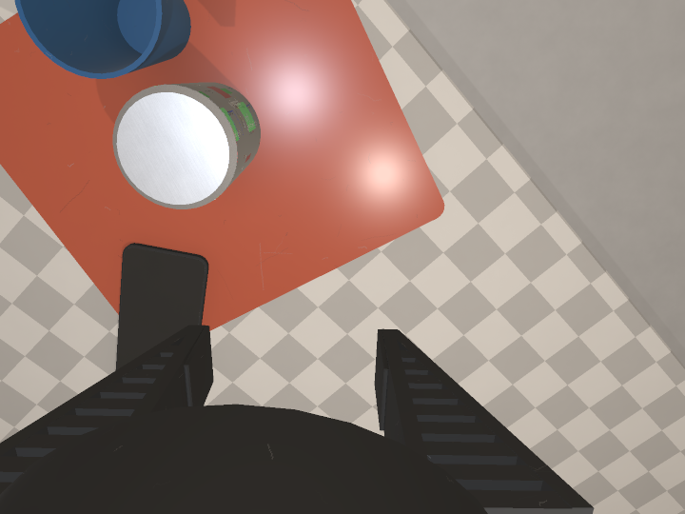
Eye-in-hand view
- measured distance the can near (185,142) to the cup near (107,33): 12.9 centimetres
- depth to the cup near (107,33): 33.8 centimetres
- farther from lens, the can near (185,142) or the surface at (11,125): The surface at (11,125)
